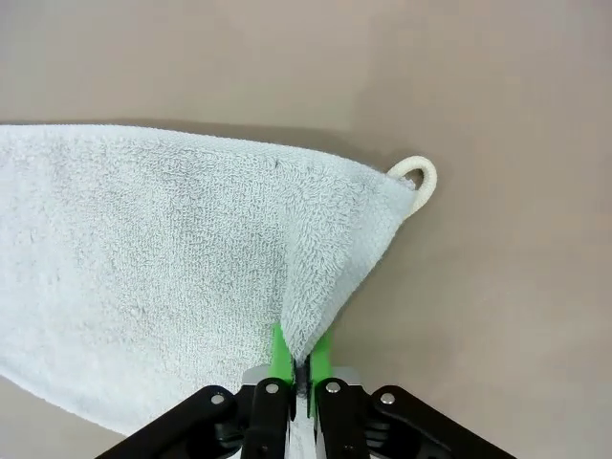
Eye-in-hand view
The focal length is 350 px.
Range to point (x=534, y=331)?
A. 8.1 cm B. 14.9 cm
B. 14.9 cm
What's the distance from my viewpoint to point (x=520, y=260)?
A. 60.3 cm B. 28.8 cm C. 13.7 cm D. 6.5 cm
C. 13.7 cm
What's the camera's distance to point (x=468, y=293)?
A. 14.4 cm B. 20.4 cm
A. 14.4 cm
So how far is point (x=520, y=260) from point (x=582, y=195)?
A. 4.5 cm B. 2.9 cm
A. 4.5 cm
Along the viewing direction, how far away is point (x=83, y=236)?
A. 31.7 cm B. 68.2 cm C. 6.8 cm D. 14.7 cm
D. 14.7 cm
